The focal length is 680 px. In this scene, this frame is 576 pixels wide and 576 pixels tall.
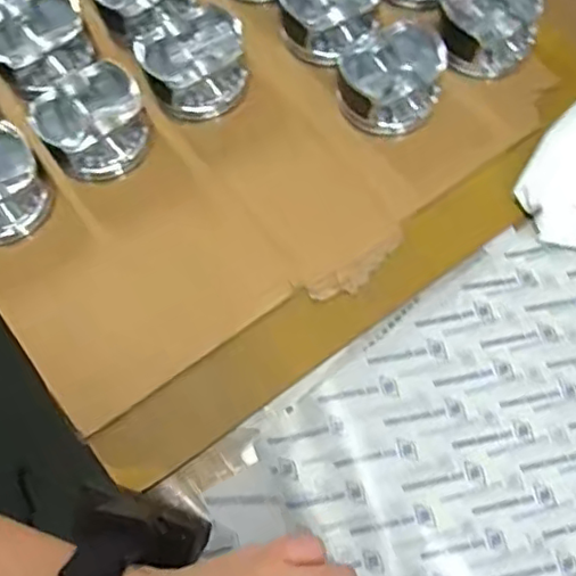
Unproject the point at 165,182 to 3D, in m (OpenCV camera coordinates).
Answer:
(-0.095, -0.081, 0.550)

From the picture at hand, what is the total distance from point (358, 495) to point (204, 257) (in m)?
0.213

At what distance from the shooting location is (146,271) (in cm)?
53.2

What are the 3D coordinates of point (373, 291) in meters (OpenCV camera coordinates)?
(0.065, 0.004, 0.514)

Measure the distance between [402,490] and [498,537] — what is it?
7.1 centimetres

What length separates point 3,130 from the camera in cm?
53.3

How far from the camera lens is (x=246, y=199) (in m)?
0.541

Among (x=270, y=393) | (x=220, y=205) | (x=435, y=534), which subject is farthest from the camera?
(x=220, y=205)

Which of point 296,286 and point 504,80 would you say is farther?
point 504,80

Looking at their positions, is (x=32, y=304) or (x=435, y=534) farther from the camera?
(x=32, y=304)

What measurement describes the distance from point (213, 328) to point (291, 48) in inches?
9.92

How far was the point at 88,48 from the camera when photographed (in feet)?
1.929

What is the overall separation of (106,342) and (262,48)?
0.277 metres

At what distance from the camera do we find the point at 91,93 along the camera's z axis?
1.836 ft

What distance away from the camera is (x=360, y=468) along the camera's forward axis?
45.1 centimetres

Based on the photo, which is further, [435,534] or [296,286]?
[296,286]

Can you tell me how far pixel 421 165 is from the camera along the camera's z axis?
0.551 meters

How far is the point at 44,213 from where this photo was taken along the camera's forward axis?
54.1cm

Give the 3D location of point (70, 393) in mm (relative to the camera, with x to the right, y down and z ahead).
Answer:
(-157, 77, 496)

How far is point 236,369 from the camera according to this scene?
1.631 feet

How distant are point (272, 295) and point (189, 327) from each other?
0.066 m

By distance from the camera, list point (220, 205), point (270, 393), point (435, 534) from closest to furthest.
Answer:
point (435, 534)
point (270, 393)
point (220, 205)

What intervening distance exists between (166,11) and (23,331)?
0.927 ft
